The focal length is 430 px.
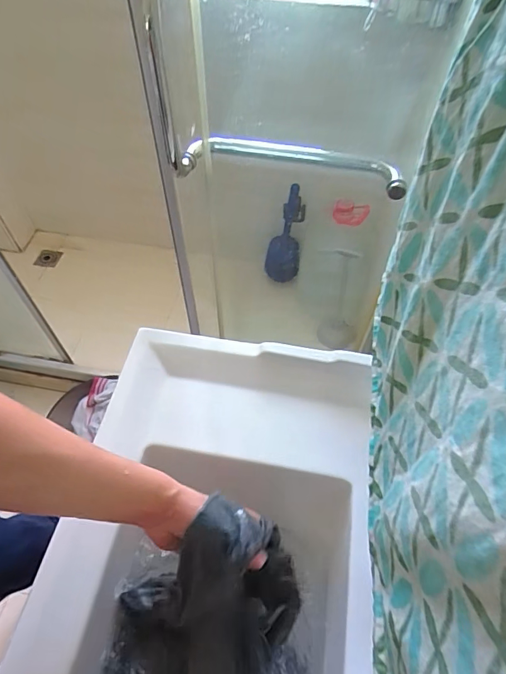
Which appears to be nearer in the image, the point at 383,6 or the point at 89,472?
the point at 89,472

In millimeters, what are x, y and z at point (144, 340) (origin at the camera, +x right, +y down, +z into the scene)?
(-165, 5, 650)

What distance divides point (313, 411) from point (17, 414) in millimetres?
389

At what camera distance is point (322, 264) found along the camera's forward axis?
167.6 centimetres

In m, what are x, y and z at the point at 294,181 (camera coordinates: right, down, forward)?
(0.137, -0.511, 1.403)

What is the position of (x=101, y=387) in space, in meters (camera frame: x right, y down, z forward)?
(-0.485, 0.163, 1.361)

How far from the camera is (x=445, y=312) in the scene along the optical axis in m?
0.236

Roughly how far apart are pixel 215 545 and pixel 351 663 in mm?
194

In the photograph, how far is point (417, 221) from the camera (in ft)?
0.967

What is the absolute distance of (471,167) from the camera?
0.219 m

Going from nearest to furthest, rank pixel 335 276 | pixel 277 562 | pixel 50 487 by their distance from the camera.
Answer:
pixel 50 487, pixel 277 562, pixel 335 276

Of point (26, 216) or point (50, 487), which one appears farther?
point (26, 216)

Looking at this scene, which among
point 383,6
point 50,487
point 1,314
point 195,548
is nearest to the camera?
point 50,487

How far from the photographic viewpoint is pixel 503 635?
131 millimetres

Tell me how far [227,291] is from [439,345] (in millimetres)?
1723

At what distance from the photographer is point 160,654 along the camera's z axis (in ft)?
1.653

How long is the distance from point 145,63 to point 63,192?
4.775 feet

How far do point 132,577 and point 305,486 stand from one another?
250 mm

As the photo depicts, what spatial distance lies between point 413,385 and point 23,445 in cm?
32.0

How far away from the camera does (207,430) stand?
64.0 centimetres

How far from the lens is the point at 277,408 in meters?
0.632

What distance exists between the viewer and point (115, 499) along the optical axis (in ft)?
1.364

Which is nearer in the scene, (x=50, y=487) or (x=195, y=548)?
(x=50, y=487)
